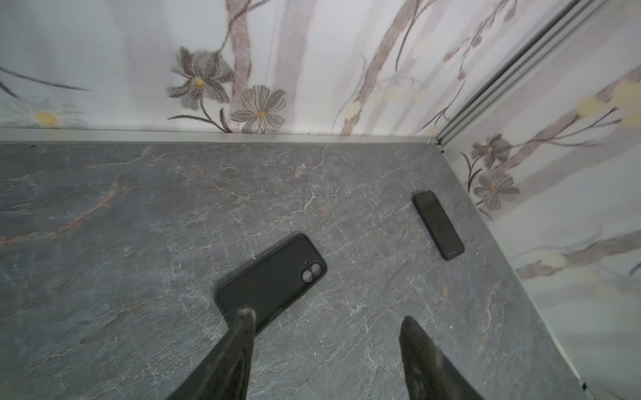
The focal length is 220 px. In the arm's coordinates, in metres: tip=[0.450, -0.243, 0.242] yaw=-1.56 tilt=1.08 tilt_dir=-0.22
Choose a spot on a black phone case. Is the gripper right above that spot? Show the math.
Black phone case: pixel (272, 282)
Going straight down, the gripper lands at: (251, 342)
Error right in the image ~ 0.017 m
Error up in the image ~ 0.068 m
Image right, in the arm's axes = (cos(yaw), sin(yaw)) = (cos(-1.56), sin(-1.56)) = (0.011, -1.000)
Image up, in the arm's axes = (-sin(yaw), cos(yaw)) = (1.000, 0.011)
Move = error right * image right + error up * image up = 0.017 * (0.011, -1.000) + 0.068 * (1.000, 0.011) = (0.068, -0.016) m
New position = tip + move = (0.450, -0.243) + (0.068, -0.016) = (0.518, -0.259) m
Distance to move = sqrt(0.068**2 + (-0.016)**2) = 0.070 m
Lined up (within 0.02 m)? 0.070 >= 0.02, so no
